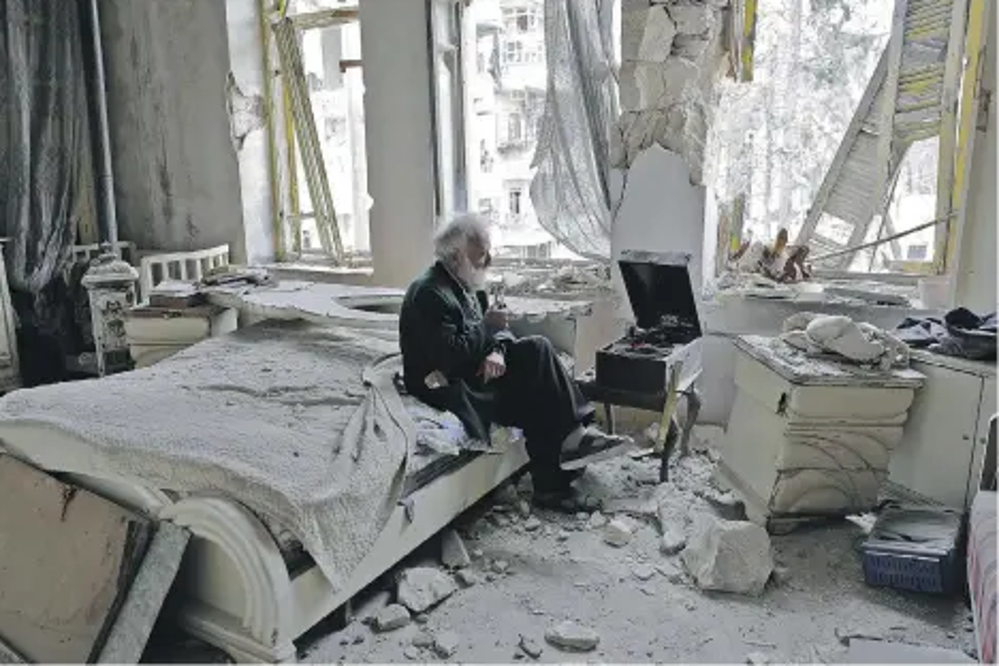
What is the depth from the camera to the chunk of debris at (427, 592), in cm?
247.9
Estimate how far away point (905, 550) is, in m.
2.414
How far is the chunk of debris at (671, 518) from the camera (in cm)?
295.9
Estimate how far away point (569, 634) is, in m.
2.234
